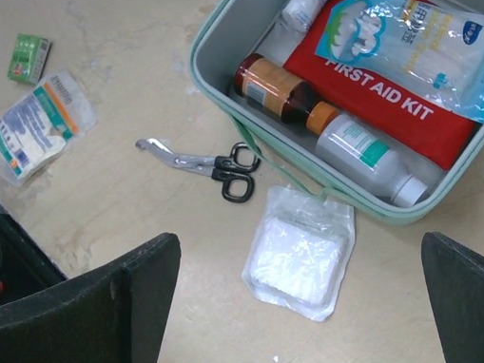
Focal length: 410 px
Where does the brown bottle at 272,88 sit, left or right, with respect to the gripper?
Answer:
left
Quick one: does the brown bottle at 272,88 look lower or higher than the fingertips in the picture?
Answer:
higher
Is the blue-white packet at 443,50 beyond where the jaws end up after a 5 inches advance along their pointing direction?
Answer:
yes
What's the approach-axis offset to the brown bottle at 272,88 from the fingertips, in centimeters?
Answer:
23.1 centimeters
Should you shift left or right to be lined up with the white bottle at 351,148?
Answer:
right
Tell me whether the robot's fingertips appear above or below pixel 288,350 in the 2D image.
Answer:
above
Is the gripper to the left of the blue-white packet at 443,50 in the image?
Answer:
yes
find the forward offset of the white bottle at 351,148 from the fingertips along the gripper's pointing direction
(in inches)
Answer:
6.7 inches
